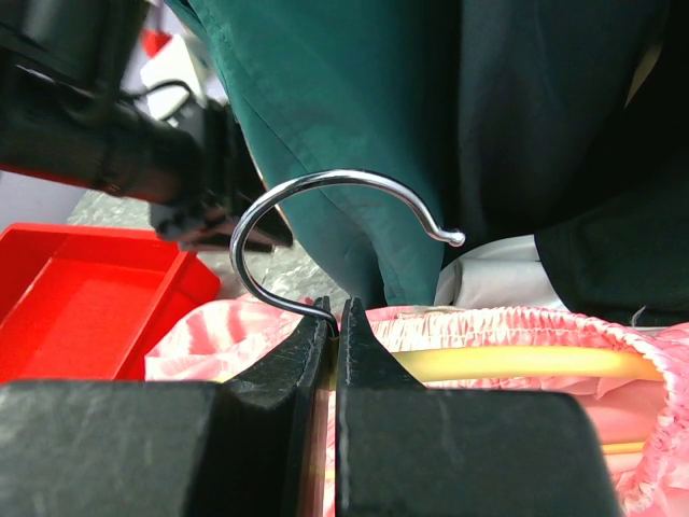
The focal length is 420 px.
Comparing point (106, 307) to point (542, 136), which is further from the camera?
point (106, 307)

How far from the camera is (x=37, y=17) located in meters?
0.192

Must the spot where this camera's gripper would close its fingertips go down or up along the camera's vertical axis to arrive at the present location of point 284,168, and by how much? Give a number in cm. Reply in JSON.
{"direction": "up", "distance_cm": 5.9}

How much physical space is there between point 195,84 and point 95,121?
0.096 m

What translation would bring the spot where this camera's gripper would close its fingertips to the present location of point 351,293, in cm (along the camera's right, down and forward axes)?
(0.4, 0.8, 15.2)

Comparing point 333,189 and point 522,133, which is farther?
point 522,133

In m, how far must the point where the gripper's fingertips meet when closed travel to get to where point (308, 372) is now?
0.066

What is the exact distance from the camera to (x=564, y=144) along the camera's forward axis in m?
0.242

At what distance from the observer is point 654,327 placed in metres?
0.235

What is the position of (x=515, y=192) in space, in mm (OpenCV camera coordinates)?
(104, -41, 271)

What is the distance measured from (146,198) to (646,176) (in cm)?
34.6

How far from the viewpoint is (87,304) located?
1.935ft

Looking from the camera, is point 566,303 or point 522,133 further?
point 566,303

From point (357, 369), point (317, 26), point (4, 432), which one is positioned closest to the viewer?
point (4, 432)

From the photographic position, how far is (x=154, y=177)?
0.868ft

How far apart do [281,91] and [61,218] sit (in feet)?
2.731

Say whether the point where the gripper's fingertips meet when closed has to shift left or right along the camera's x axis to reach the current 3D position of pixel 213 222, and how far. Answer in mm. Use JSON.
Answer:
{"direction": "left", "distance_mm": 91}

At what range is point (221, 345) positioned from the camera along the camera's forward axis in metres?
0.388

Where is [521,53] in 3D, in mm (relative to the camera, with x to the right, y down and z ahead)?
(73, -88, 181)

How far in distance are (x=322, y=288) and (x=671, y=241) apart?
0.988 ft

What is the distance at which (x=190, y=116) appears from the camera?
11.45 inches

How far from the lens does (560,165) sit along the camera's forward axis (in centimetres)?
25.9

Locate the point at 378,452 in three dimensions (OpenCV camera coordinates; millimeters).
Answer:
(2, 14, 31)

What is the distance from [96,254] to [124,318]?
0.125 meters

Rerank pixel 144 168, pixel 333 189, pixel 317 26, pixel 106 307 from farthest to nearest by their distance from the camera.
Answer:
pixel 106 307, pixel 144 168, pixel 333 189, pixel 317 26

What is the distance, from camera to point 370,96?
19.9 cm

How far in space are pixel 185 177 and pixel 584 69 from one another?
0.239 m
